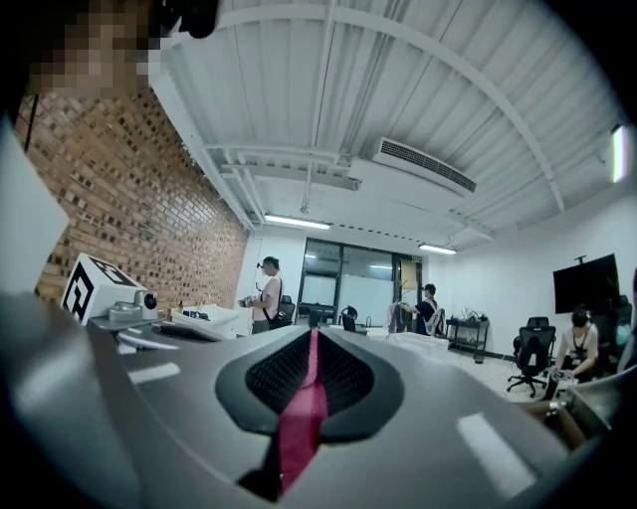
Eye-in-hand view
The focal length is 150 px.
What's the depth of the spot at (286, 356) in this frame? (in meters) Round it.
0.07
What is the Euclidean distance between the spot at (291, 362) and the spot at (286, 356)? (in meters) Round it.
0.01
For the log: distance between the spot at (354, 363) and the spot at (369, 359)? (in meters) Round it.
0.01
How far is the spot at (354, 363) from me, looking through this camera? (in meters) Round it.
0.06
